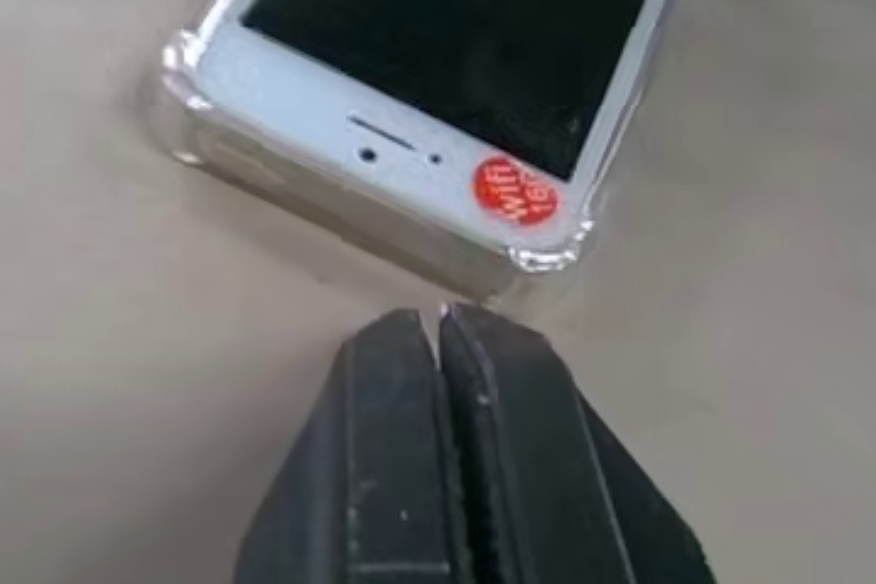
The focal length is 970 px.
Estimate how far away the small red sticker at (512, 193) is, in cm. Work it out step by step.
Real size: about 1.0 cm
Edge pixels: (474, 169), (549, 217)
Size in the image = sqrt((549 - 474)^2 + (217 - 169)^2) = 89 px
Depth = focal length * real size / size in the image = 970 * 1.0 / 89 = 10.9 cm
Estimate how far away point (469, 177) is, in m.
0.12
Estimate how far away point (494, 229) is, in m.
0.11
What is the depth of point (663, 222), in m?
0.13
